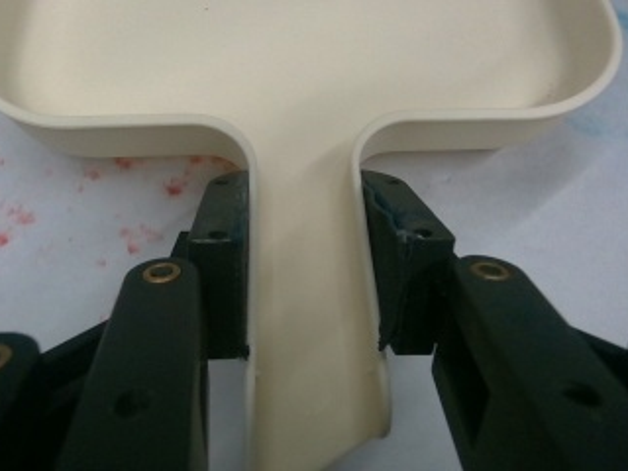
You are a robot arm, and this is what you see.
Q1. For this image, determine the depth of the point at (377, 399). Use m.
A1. about 0.091 metres

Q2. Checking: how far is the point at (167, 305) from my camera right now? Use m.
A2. about 0.064 metres

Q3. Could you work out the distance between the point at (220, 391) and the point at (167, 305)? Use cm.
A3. about 4.4 centimetres

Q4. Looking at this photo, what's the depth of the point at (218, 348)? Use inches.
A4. about 3.1 inches

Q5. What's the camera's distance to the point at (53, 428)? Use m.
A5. about 0.059 metres

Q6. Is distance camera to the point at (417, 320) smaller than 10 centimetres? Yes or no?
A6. yes

